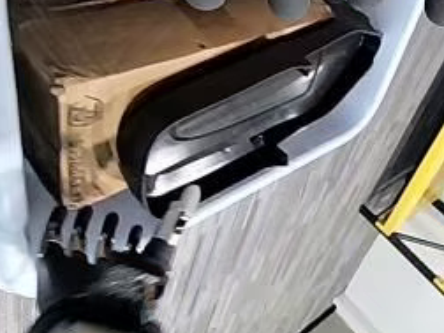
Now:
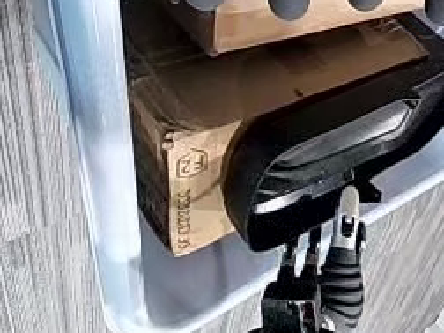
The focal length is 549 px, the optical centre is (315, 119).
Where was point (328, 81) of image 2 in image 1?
[232, 38]
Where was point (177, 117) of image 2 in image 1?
[69, 62]
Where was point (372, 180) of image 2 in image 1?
[280, 144]
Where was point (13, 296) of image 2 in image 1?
out of view
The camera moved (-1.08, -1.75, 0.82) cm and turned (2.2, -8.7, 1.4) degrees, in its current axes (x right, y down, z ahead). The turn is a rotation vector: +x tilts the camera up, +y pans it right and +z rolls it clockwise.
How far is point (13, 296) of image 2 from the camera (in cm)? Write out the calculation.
Same point in image 1: out of view, so can't triangulate
Depth ≈ 99.0 cm
